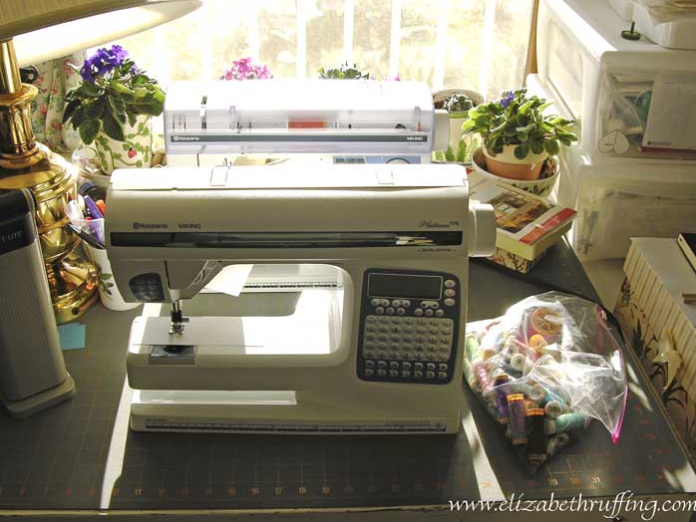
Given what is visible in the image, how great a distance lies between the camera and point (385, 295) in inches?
36.4

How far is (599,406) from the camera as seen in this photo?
39.5 inches

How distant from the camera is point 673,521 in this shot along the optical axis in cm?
95

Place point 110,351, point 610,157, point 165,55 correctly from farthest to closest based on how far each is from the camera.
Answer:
point 165,55 > point 610,157 > point 110,351

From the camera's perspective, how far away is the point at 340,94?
1.26 metres

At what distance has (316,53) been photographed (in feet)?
6.05

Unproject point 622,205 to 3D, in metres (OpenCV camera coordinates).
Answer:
(0.48, -0.10, 1.37)

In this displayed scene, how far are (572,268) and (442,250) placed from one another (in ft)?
1.57

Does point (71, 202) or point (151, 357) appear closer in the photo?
point (151, 357)

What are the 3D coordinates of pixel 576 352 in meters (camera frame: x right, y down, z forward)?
(0.31, 0.12, 1.07)

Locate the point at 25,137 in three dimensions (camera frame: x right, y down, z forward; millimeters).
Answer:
(-448, -171, 1072)

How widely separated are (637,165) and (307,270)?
63cm

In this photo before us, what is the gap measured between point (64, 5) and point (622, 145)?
3.10 feet

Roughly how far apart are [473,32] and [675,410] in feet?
3.42

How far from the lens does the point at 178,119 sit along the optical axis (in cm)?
121

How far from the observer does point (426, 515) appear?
92 centimetres

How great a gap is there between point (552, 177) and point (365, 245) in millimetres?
644

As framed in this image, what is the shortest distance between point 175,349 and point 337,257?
0.24 m

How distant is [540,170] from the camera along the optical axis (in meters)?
1.42

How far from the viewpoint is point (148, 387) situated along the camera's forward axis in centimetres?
96

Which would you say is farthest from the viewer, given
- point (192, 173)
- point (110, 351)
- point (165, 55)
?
point (165, 55)

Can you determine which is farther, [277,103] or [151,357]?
[277,103]
